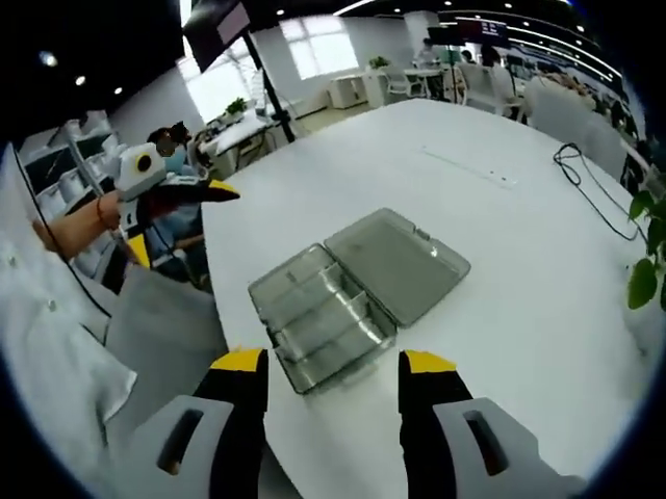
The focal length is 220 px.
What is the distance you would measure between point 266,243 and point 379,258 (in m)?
0.218

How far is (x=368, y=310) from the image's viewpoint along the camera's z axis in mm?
245

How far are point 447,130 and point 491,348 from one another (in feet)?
2.155

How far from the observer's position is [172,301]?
0.873ft

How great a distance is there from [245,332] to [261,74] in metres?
0.920

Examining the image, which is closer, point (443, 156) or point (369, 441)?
point (369, 441)

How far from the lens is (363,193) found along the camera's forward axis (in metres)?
0.420

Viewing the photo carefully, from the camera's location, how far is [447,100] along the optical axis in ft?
9.085

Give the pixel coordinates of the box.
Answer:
[343, 296]

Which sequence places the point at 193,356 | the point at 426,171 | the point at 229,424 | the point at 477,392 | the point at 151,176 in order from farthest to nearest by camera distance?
the point at 426,171 > the point at 193,356 > the point at 151,176 > the point at 477,392 > the point at 229,424

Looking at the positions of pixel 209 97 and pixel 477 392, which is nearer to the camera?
pixel 477 392

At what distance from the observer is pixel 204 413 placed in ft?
0.157

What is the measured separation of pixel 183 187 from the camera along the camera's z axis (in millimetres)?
244

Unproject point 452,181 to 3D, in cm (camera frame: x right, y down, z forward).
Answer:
(23.9, -14.8, 38.2)

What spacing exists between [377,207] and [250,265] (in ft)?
0.812

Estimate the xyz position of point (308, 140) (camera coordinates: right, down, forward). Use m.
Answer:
(-0.094, -0.425, 0.741)

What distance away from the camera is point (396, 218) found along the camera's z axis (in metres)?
0.309

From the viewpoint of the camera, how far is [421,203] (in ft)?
1.184
